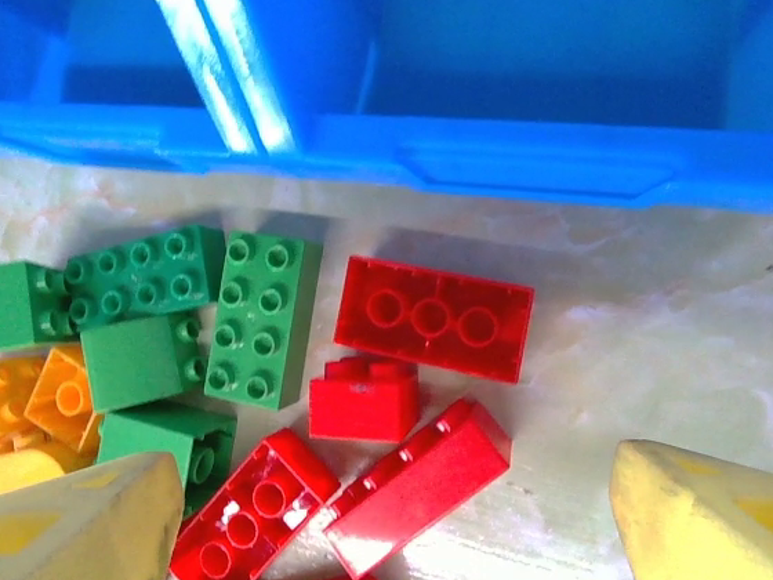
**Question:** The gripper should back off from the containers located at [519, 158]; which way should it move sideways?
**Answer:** left

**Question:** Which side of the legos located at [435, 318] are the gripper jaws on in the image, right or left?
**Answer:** left

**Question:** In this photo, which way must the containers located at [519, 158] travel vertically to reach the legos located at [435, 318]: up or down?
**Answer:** down

